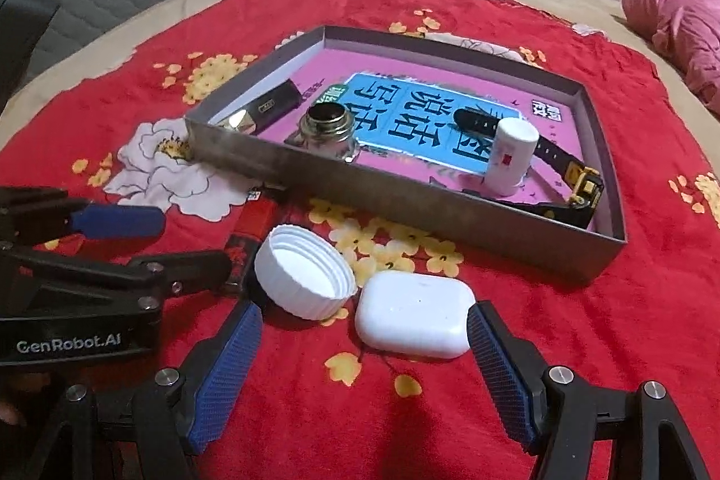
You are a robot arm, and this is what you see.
[request] Hey, how wide's the white lid? (Use 'N/A' if it's out of view.)
[reply] approximately 4.7 cm
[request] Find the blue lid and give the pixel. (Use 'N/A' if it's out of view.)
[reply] N/A
[request] Find a grey box. Give the pixel, then the depth in cm. (Use 'N/A' if it's out of view.)
[reply] (401, 200), 19.4 cm
